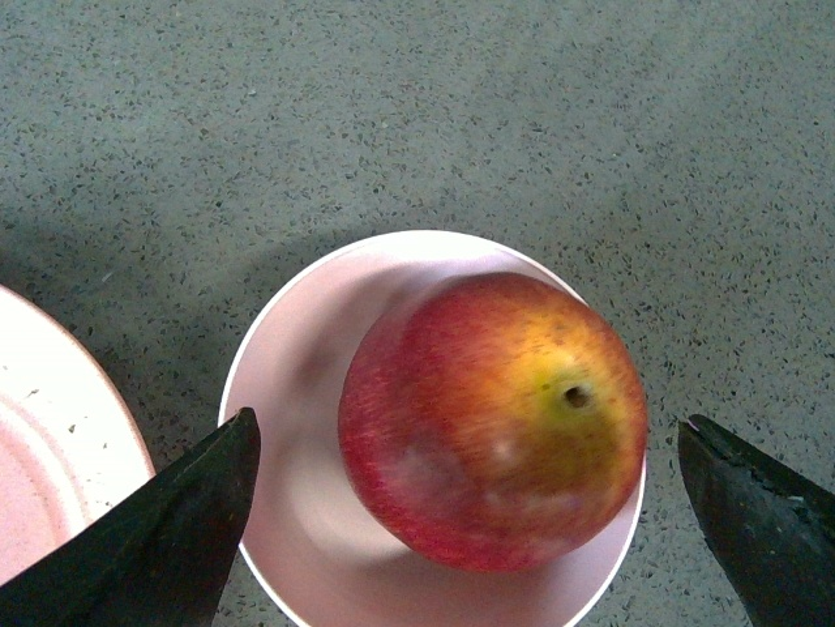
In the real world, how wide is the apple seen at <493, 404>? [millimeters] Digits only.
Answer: 71
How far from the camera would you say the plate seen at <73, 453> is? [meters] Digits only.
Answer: 0.155
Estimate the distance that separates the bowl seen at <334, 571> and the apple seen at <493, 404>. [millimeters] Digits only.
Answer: 83
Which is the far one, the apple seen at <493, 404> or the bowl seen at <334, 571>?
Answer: bowl
